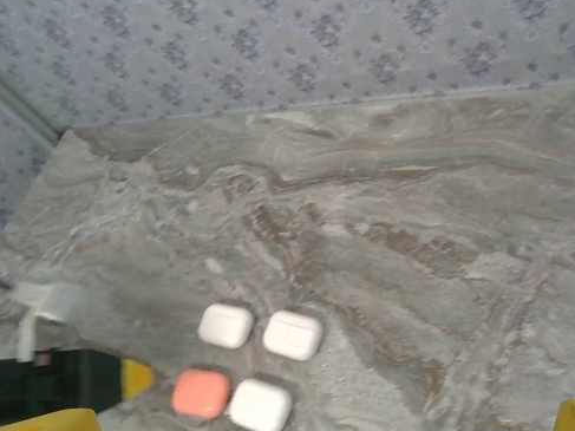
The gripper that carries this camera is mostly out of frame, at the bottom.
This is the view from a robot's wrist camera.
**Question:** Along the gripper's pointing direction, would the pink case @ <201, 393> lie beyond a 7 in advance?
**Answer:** yes

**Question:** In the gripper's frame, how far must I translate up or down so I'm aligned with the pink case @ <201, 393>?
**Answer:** down by 9.8 in

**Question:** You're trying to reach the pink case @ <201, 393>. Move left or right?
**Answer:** left

